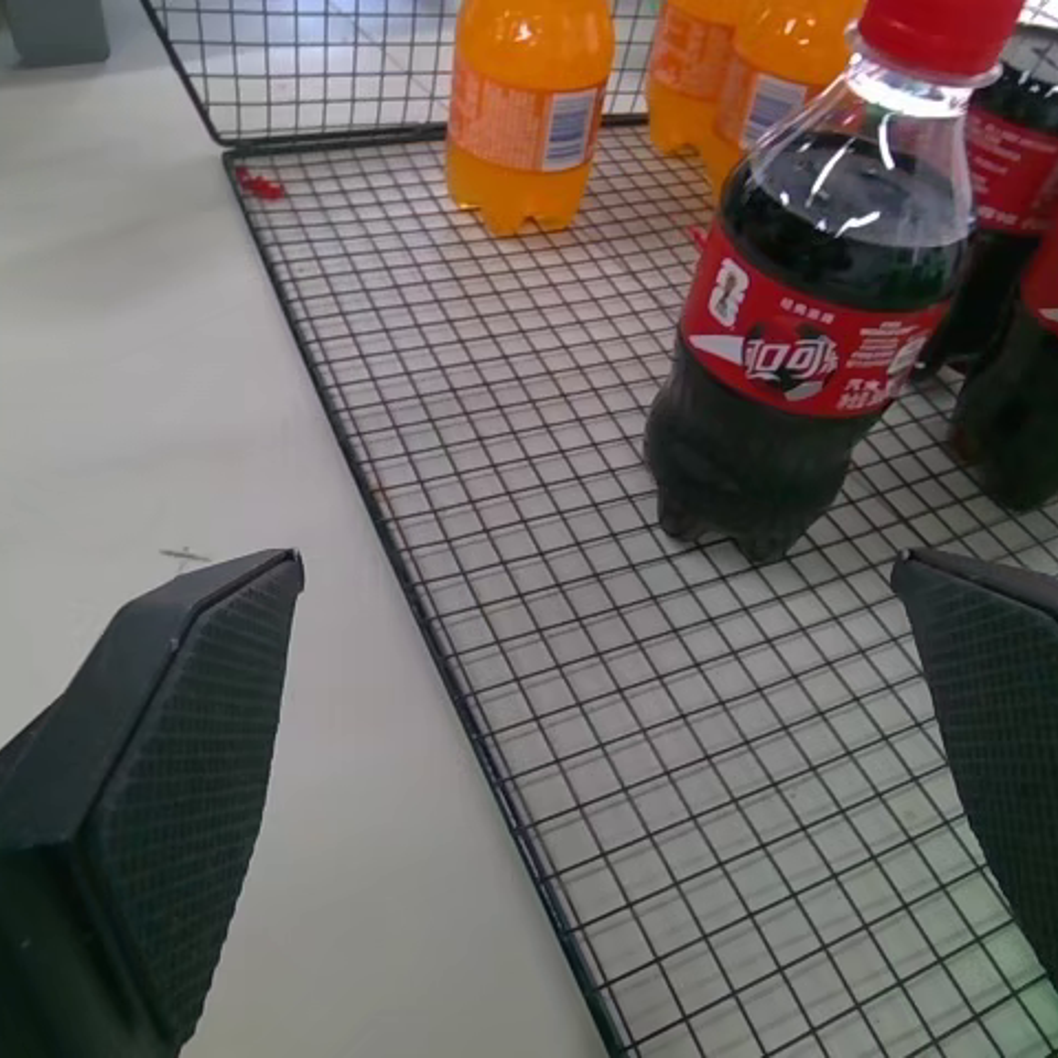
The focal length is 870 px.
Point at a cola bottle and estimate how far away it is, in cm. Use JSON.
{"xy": [803, 329], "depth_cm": 21.7}
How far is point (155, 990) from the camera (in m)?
0.063
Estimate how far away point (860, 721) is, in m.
0.240
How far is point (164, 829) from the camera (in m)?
0.064
